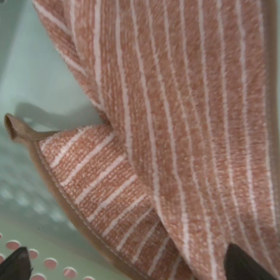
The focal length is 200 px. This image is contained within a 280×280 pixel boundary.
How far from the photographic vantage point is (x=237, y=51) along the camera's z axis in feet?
0.464

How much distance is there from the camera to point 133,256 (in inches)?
5.51

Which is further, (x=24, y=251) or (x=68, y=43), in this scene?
(x=68, y=43)

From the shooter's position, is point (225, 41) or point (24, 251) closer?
point (24, 251)

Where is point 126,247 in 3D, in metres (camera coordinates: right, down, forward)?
(-0.010, 0.070, 0.140)

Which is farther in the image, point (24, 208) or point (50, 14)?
point (24, 208)

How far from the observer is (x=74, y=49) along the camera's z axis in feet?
0.428

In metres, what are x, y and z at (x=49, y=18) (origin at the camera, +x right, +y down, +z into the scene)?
(-0.060, -0.076, 0.128)

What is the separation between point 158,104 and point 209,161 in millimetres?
53

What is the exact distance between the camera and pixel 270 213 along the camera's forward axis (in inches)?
5.86

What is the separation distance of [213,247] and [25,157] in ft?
0.499

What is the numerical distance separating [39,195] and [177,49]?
14.9cm

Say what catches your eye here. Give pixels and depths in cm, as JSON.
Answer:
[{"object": "square dishcloth", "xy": [171, 93], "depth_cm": 14.1}]

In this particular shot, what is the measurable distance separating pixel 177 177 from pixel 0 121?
0.146 meters

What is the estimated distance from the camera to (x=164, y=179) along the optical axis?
0.454 feet

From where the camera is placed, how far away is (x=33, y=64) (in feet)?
0.501

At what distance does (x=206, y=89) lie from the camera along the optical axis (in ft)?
0.471

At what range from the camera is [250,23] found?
13.9cm
